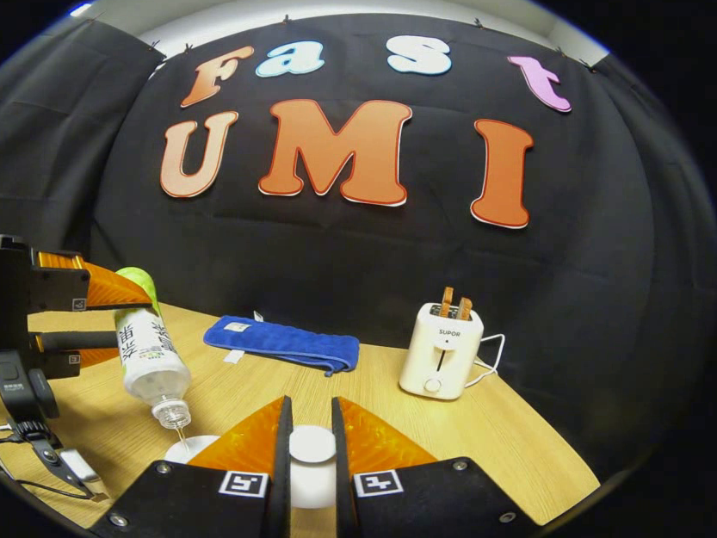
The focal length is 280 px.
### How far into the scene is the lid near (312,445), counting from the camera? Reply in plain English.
The distance between the lens and the lid near (312,445) is 3.7 inches.

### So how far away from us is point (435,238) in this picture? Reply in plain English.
Measured from the camera, point (435,238) is 21.5 inches away.

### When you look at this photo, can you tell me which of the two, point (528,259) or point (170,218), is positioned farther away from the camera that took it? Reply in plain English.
Between point (170,218) and point (528,259), the one that lies farther from the camera is point (170,218).

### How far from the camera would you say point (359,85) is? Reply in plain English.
In this image, the depth of point (359,85) is roughly 21.6 inches.

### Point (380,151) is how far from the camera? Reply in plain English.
The depth at point (380,151) is 21.4 inches.

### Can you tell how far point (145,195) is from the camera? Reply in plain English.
Point (145,195) lies at roughly 24.8 inches from the camera.

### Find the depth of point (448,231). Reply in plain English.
In camera coordinates, point (448,231) has a depth of 21.3 inches.

